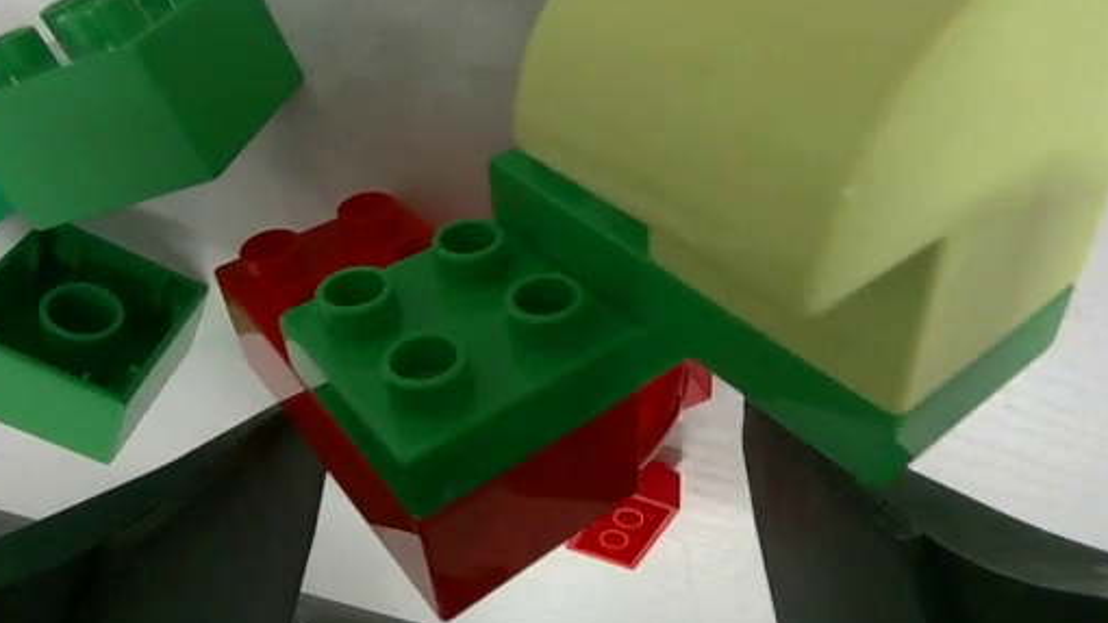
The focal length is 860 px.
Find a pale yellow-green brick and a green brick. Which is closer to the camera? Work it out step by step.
Pale yellow-green brick: at (861, 126), depth ≈ 5.5 cm
Green brick: at (70, 333), depth ≈ 14.5 cm
Comparison: 5.5 < 14.5
Answer: pale yellow-green brick
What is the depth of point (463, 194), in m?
0.14
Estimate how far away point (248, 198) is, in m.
0.15
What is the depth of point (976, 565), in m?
0.07
